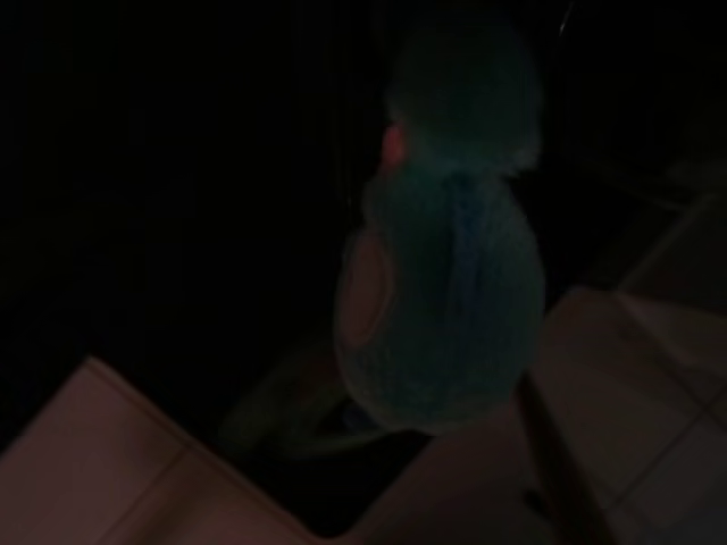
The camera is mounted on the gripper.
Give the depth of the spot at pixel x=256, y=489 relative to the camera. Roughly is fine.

79 centimetres

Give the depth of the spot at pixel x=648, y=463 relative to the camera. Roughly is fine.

83 centimetres

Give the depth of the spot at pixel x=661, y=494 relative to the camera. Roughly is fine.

84 centimetres

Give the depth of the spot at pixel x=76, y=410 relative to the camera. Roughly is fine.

75 centimetres

